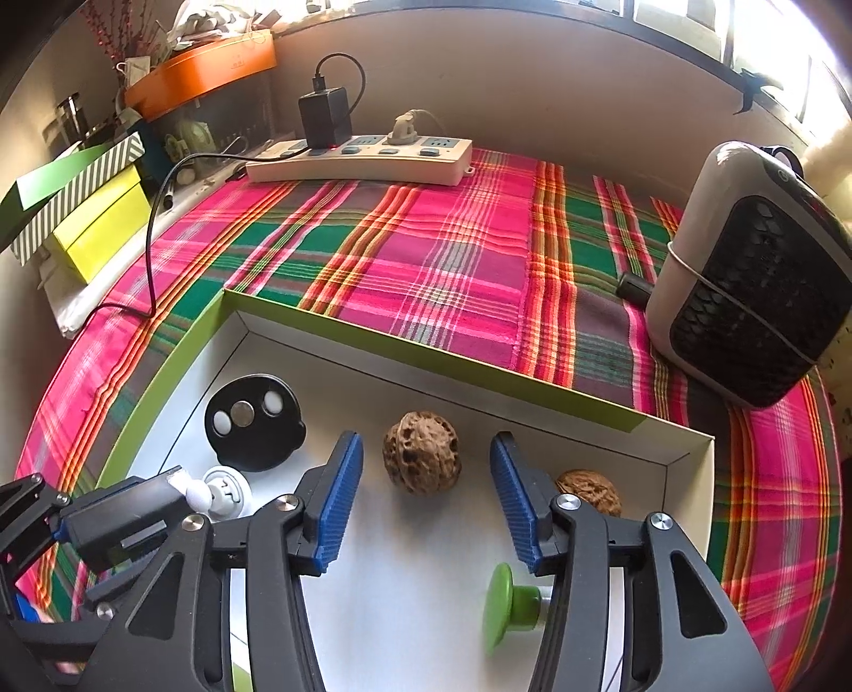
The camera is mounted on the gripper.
Prompt: The green mushroom-shaped knob at (511, 602) and the charger at (325, 119): which one is nearer to the camera?
Response: Depth-wise, of the green mushroom-shaped knob at (511, 602) and the charger at (325, 119), the nearer is the green mushroom-shaped knob.

Prompt: I'd like to know the width of the brown walnut at (422, 451). Give it in metres.
Response: The span of the brown walnut at (422, 451) from edge to edge is 0.027 metres.

Prompt: Find the distance between the brown walnut at (422, 451) and the camera. Give it in metres.
Response: Along the camera's viewing axis, the brown walnut at (422, 451) is 0.106 metres out.

